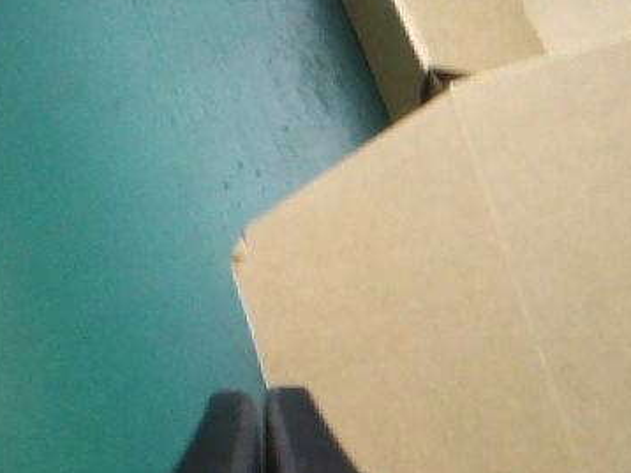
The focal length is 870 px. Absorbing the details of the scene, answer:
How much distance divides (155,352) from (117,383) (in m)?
0.02

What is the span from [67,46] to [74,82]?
0.02m

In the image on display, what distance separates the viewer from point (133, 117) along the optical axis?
413 millimetres

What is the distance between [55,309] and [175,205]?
71 millimetres

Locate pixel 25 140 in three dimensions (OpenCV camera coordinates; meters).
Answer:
(-0.140, -0.046, 0.412)

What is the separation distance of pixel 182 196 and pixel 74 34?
0.352 ft

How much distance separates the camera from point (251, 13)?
0.42m

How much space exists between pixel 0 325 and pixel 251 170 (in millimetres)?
133

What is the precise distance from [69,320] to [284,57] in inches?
6.25

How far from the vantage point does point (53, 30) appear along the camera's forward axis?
0.43 m

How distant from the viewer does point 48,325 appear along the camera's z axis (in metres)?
0.38

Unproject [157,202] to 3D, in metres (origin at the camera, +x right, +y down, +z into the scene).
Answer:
(-0.073, -0.016, 0.398)

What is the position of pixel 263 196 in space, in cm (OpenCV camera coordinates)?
(-2.3, -1.8, 39.2)

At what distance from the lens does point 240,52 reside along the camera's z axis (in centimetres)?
41.9

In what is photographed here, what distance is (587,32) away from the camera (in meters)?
0.39

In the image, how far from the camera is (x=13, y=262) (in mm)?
393

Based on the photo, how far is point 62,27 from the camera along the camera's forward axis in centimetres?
43.2

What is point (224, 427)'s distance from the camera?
0.10 meters
